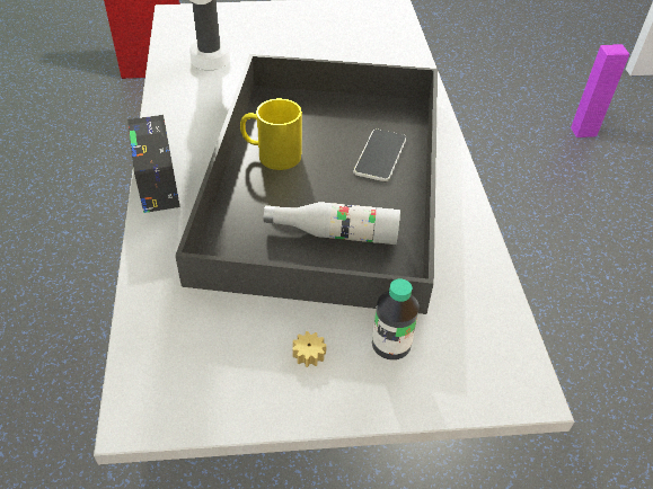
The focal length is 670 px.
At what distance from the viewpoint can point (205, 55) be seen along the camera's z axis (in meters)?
1.527

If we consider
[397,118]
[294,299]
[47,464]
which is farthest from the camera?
[47,464]

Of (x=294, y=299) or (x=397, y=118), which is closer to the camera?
(x=294, y=299)

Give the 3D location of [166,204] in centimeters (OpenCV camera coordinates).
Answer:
(-29.0, -7.3, 121.6)

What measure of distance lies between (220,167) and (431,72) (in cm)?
50.1

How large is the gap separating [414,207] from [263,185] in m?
0.285

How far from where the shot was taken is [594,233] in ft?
8.336

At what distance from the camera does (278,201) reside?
1.244 m

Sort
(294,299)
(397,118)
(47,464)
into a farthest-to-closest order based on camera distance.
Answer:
(47,464), (397,118), (294,299)

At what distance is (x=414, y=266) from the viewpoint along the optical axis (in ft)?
3.741

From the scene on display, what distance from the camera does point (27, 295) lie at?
2.255m

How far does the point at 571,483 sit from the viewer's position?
6.079ft

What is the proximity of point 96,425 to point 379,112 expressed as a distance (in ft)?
4.011

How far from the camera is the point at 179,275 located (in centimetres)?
107.7

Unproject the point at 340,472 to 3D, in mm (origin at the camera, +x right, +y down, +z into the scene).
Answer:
(38, 633, 1851)

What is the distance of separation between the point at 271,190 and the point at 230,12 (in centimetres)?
69.7

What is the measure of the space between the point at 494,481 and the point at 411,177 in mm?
1000

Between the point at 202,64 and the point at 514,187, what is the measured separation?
1569 millimetres

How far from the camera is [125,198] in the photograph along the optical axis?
8.550ft

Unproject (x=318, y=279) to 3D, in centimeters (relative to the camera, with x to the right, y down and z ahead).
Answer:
(-1.2, 5.5, 104.5)

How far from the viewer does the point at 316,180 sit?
1.287m

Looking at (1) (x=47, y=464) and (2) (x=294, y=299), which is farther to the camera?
(1) (x=47, y=464)
